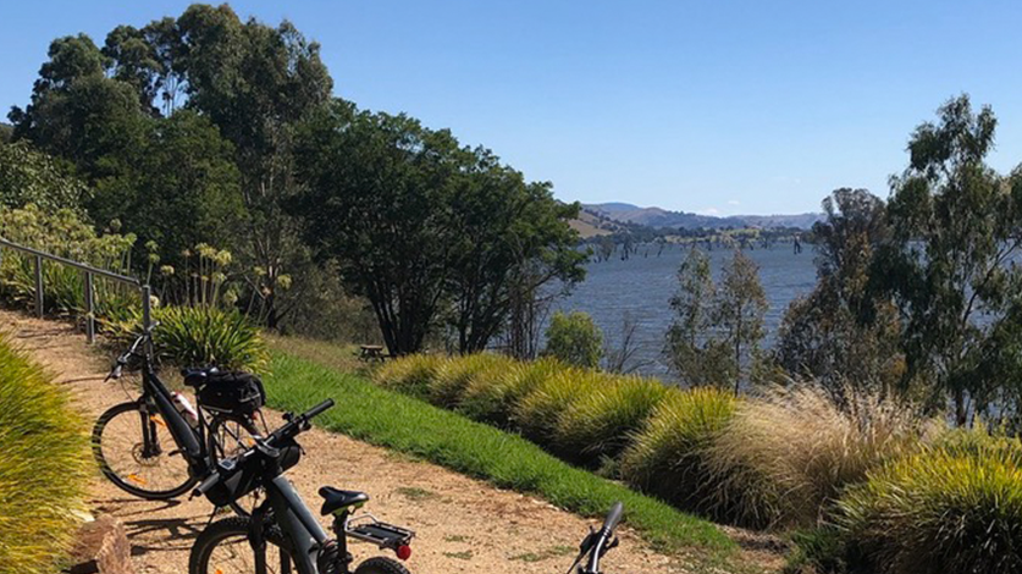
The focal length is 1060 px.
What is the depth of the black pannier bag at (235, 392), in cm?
541.4
